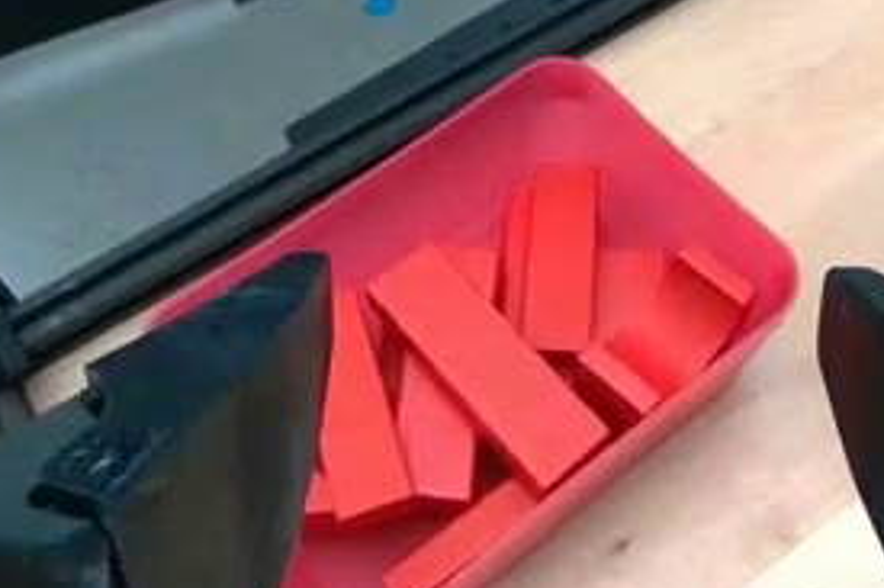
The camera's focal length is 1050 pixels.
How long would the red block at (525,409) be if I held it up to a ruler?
I'd guess 0.088 m.
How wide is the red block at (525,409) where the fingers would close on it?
Something like 0.028 m.
